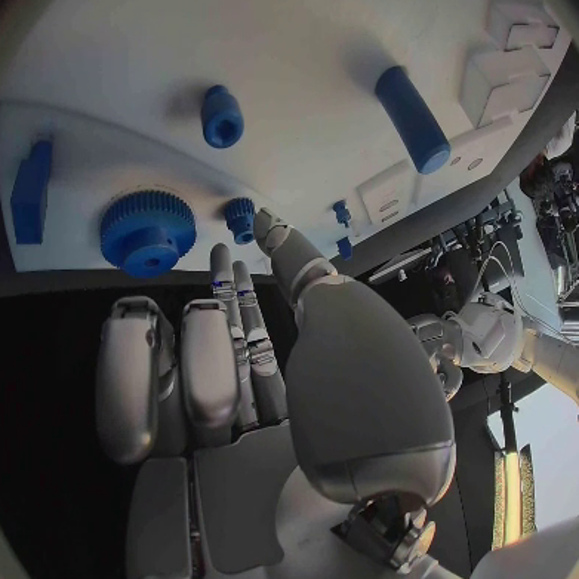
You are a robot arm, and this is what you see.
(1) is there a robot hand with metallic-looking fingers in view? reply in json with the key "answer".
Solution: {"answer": "yes"}
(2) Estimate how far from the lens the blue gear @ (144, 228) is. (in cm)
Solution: Around 9.9cm
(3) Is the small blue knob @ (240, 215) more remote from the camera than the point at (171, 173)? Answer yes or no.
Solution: Yes
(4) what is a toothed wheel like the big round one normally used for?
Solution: it's normally used to pass turning motion from one part of a machine to another.
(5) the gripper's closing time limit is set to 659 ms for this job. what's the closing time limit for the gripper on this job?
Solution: the gripper's closing time limit is 659 ms.
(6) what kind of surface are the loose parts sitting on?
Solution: they're on a smooth white surface.
